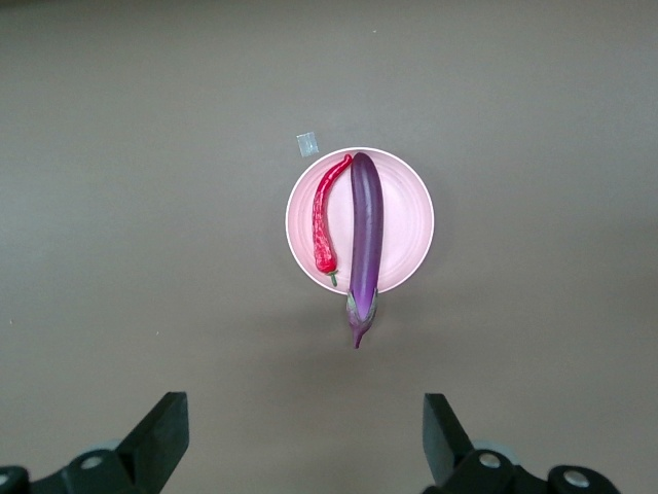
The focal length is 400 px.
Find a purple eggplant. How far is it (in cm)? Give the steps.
Pixel: (366, 184)
Edges: (363, 335), (368, 157)
Span in pixels = √((368 − 363)² + (335 − 157)²) = 178 px
Real span ≈ 23.4 cm
Distance = focal length × real span ÷ span in pixels = 400 × 23.4 ÷ 178 = 52.6 cm
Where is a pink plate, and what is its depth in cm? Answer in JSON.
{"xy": [407, 203], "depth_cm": 54.2}
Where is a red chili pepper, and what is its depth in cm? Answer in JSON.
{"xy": [323, 249], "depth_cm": 53.2}
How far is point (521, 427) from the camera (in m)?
0.569
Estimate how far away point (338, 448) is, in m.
0.585
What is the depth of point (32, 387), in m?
0.600
